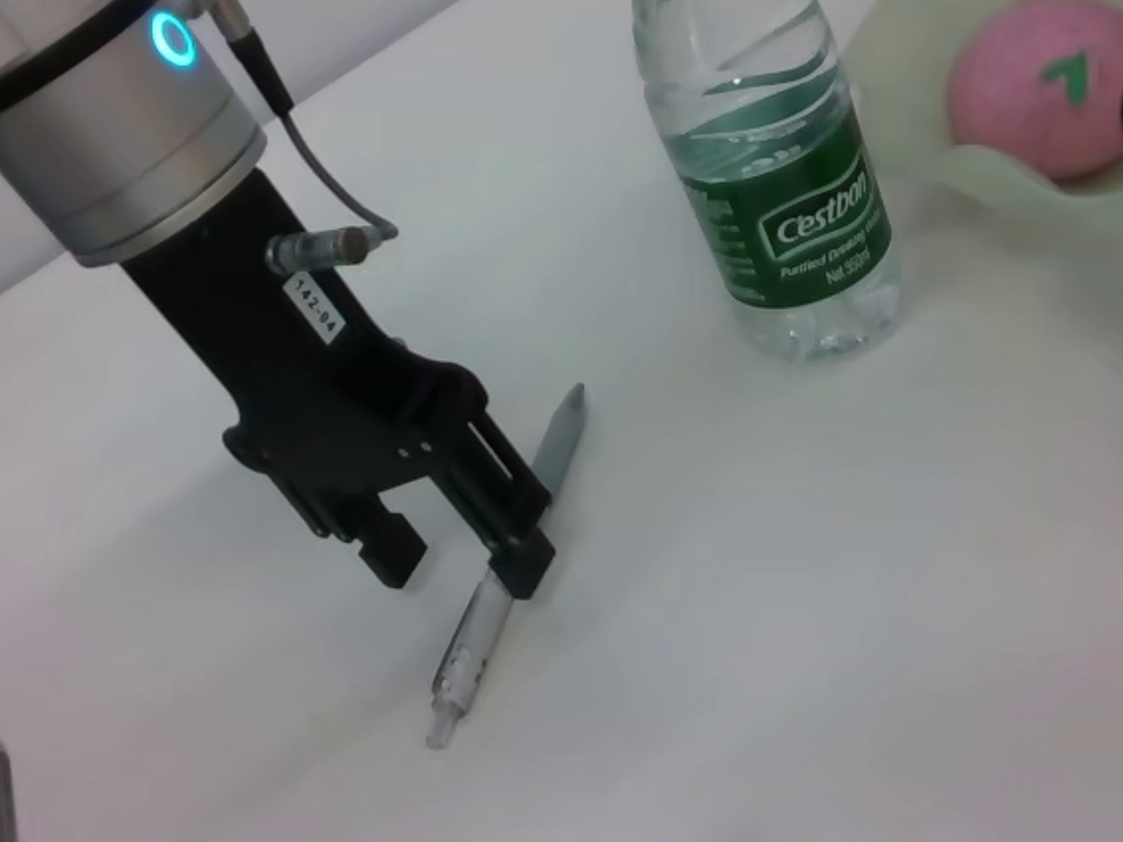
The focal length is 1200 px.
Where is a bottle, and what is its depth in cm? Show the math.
Pixel: (771, 169)
Endpoints: (664, 146), (849, 84)
Apparent size = sqrt((849 - 664)**2 + (146 - 84)**2) = 195 px
Real size ~ 5.8 cm
Depth = focal length * real size / apparent size = 1200 * 5.8 / 195 = 35.7 cm
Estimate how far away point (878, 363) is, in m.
0.404
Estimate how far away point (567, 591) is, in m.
0.385
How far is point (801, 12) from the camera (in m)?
0.349
